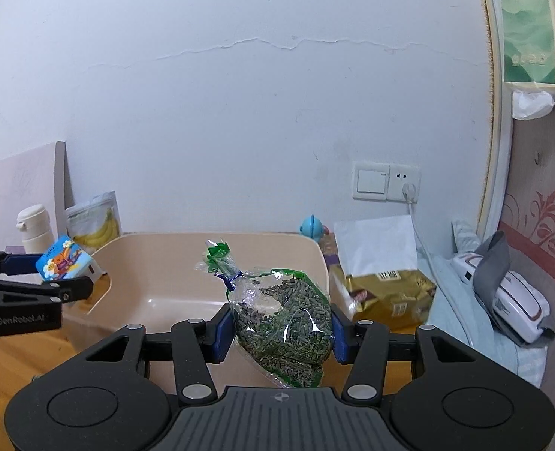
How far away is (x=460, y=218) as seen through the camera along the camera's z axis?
650 mm

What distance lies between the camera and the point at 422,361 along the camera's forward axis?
6.4 cm

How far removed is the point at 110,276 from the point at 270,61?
522 mm

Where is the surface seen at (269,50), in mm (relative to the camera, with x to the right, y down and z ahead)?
(-19, -388, 530)

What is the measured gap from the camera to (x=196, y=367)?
6.5 centimetres

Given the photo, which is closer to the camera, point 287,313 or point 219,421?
point 219,421

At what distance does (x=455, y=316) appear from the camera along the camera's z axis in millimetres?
355

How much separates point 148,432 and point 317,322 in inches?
3.46

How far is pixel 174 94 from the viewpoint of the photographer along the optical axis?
0.570 metres

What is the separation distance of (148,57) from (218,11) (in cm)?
19.6

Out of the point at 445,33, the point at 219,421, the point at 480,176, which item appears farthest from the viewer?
the point at 480,176

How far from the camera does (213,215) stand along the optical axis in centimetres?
67.5

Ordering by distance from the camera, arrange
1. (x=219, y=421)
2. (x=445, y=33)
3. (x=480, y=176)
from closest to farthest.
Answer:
(x=219, y=421) < (x=445, y=33) < (x=480, y=176)

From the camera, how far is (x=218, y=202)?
66.2 cm

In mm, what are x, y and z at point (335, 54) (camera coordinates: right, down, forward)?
(126, -380, 528)

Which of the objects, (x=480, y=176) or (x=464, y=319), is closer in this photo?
(x=464, y=319)

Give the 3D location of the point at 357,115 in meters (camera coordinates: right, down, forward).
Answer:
(0.178, -0.249, 0.577)

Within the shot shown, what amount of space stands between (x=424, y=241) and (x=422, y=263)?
0.743ft

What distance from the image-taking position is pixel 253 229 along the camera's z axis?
26.95 inches

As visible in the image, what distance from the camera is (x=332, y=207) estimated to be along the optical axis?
0.657 metres

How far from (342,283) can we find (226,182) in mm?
396

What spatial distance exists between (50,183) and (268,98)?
0.625m
